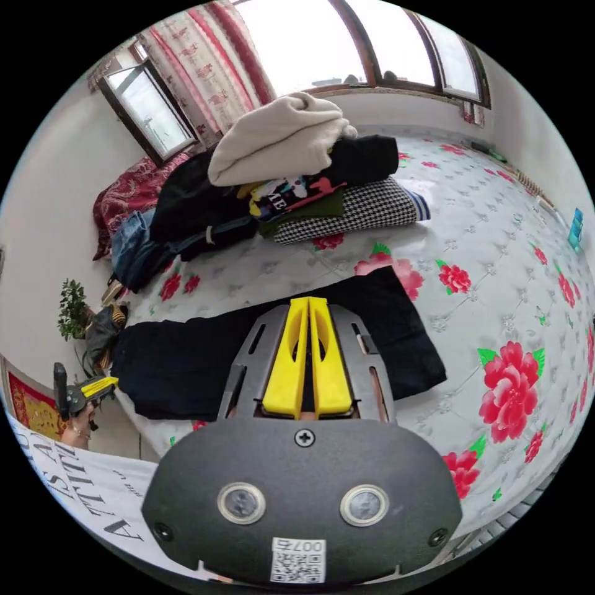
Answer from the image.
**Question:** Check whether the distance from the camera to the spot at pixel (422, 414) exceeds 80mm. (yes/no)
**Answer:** Yes.

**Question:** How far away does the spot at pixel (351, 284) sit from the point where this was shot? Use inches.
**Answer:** Maybe 12.1in.

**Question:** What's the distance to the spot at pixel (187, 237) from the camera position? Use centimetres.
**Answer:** The camera is 46.4cm from the spot at pixel (187, 237).

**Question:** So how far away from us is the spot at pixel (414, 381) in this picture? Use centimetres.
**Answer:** That's 20.4cm.

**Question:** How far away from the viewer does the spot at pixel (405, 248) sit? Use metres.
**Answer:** It's about 0.324m away.

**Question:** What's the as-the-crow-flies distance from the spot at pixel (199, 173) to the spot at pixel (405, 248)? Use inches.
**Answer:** About 21.6in, straight-line.

